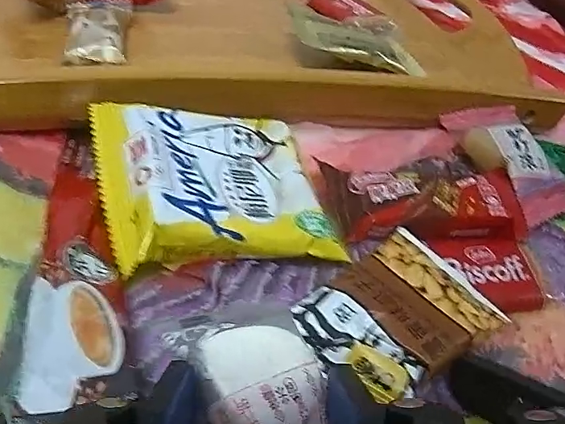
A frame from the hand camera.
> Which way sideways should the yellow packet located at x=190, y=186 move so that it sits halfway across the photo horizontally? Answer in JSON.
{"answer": "right"}
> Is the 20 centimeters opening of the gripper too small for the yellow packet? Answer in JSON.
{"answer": false}
